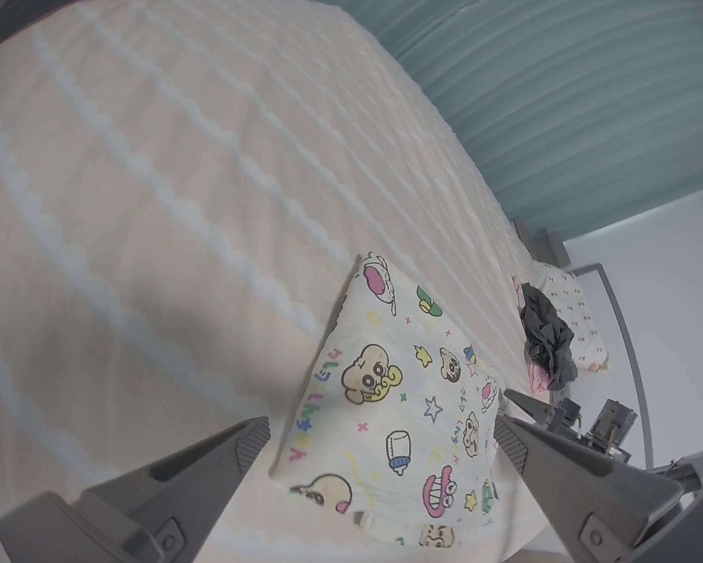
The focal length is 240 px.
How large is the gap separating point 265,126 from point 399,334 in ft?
0.81

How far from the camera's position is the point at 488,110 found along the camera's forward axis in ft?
3.24

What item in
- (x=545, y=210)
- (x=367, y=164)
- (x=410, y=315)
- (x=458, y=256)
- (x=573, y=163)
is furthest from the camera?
(x=545, y=210)

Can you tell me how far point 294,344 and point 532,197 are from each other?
69.12 inches

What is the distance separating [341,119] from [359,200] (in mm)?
155

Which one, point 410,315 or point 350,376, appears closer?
point 350,376

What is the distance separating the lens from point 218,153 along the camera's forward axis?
18.1cm

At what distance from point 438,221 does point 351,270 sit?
27.3 centimetres

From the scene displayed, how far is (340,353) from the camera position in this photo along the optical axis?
0.547 feet

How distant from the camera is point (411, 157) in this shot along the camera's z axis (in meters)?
0.45

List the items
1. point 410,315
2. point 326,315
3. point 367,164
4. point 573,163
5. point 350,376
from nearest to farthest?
point 350,376, point 326,315, point 410,315, point 367,164, point 573,163

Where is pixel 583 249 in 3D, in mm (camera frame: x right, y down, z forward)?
(1680, -280, 1275)

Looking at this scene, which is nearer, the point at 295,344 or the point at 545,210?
the point at 295,344

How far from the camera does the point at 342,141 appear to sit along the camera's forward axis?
0.31m

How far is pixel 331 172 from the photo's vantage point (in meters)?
0.27

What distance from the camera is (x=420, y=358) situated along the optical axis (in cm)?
19.2

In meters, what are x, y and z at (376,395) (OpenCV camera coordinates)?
(0.016, 0.078, 0.154)

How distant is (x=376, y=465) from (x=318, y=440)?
46 mm

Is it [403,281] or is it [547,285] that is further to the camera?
[547,285]

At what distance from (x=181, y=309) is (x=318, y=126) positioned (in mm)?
271

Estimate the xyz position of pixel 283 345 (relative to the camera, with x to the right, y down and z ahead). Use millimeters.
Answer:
(-49, 45, 166)

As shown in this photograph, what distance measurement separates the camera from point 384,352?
0.567 ft

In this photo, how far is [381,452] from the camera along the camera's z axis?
0.14 meters
